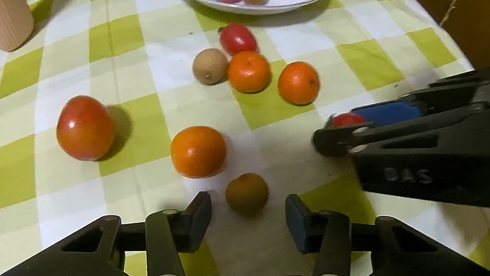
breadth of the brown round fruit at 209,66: 27 millimeters
